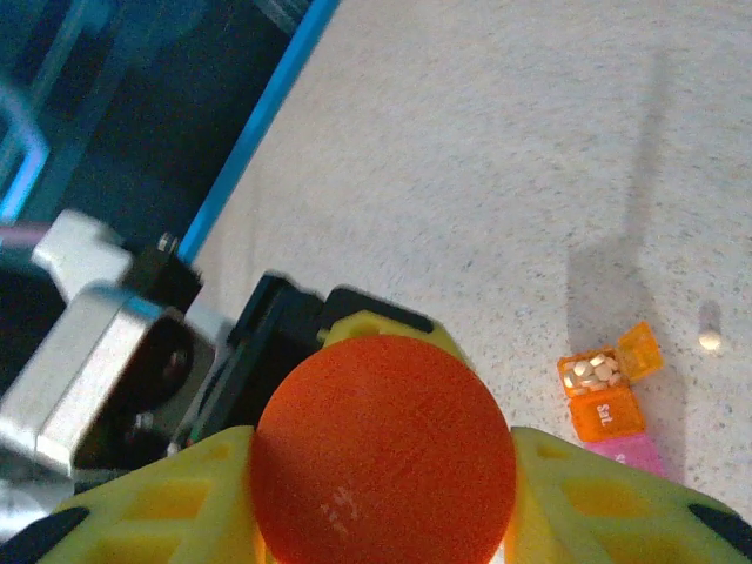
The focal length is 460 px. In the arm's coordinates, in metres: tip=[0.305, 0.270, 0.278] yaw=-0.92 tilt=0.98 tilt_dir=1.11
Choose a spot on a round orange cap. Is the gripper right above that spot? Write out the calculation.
Round orange cap: at (381, 452)
Where the gripper would land: (384, 457)
Offset right in the picture ≈ 0.010 m
Offset up in the picture ≈ 0.000 m
Picture right, in the arm's axes = (cos(yaw), sin(yaw)) = (cos(-0.92), sin(-0.92)) = (0.606, -0.796)
Picture up, in the arm's axes = (-sin(yaw), cos(yaw)) = (0.796, 0.606)
Move = offset right * picture right + offset up * picture up = 0.010 * (0.606, -0.796) + 0.000 * (0.796, 0.606) = (0.006, -0.008) m
Target = tip + move = (0.305, 0.270) + (0.006, -0.008) = (0.311, 0.262) m
Distance to move = sqrt(0.006^2 + (-0.008)^2) = 0.010 m
Lined up (within 0.02 m)? 0.010 < 0.02, so yes
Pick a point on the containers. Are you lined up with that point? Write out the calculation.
Containers: at (609, 404)
Where the gripper would land: (384, 457)
Offset right in the picture ≈ 0.007 m
Offset up in the picture ≈ 0.035 m
Picture right, in the arm's axes = (cos(yaw), sin(yaw)) = (cos(-0.92), sin(-0.92)) = (0.606, -0.796)
Picture up, in the arm's axes = (-sin(yaw), cos(yaw)) = (0.796, 0.606)
Move = offset right * picture right + offset up * picture up = 0.007 * (0.606, -0.796) + 0.035 * (0.796, 0.606) = (0.032, 0.016) m
Target = tip + move = (0.305, 0.270) + (0.032, 0.016) = (0.337, 0.286) m
Distance to move = sqrt(0.032^2 + 0.016^2) = 0.036 m
Lined up (within 0.02 m)? 0.036 >= 0.02, so no
